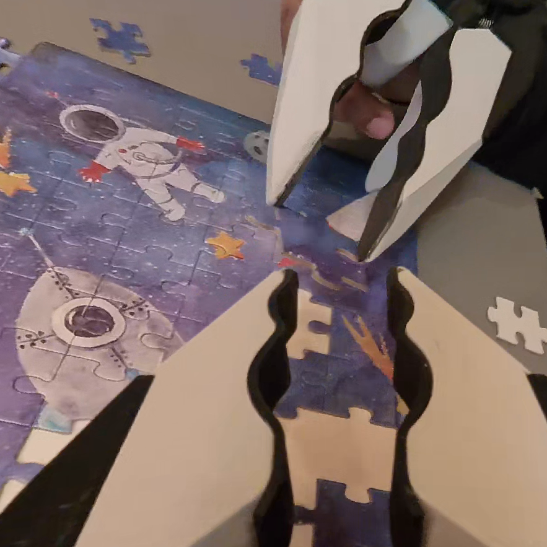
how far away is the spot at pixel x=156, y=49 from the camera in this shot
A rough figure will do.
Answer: 32 cm
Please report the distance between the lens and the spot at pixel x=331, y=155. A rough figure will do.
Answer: 30 cm
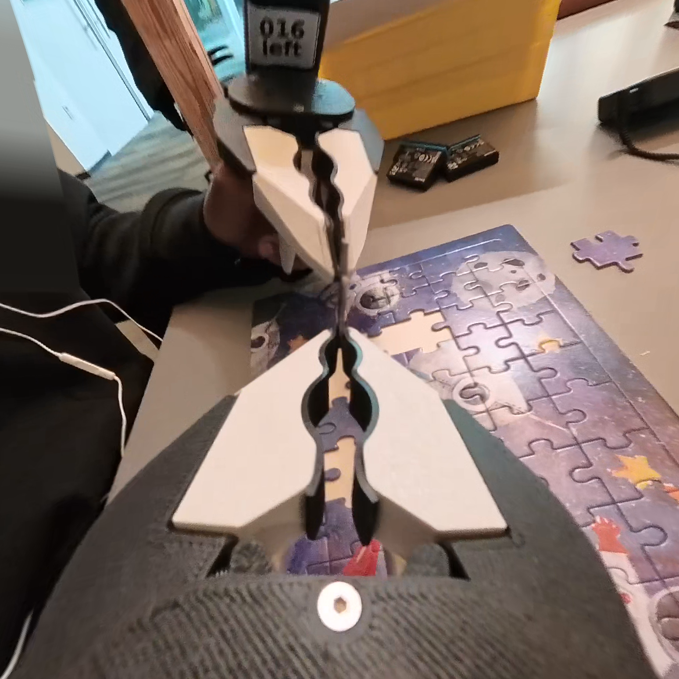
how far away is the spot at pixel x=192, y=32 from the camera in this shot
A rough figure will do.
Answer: 152 cm
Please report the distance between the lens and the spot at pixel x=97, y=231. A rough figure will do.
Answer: 36 cm
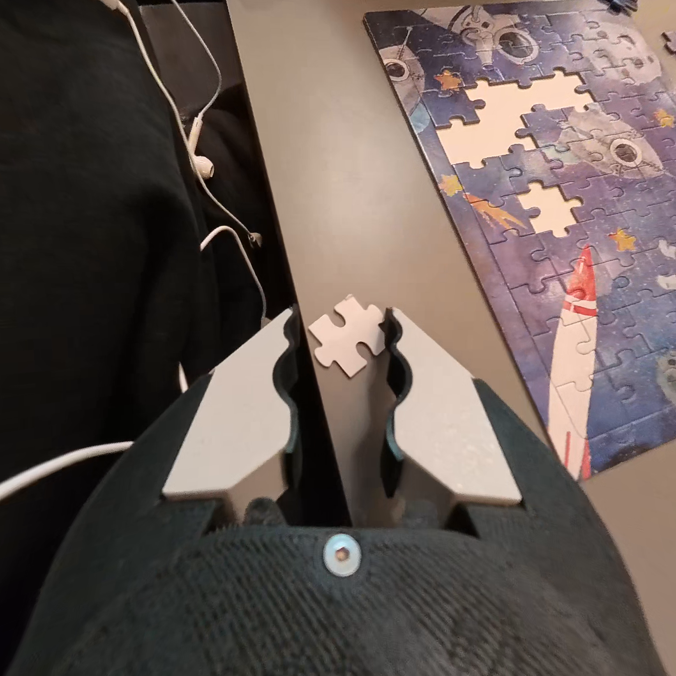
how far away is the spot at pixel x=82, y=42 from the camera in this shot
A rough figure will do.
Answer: 11 cm
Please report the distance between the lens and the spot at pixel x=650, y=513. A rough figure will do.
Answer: 14 cm
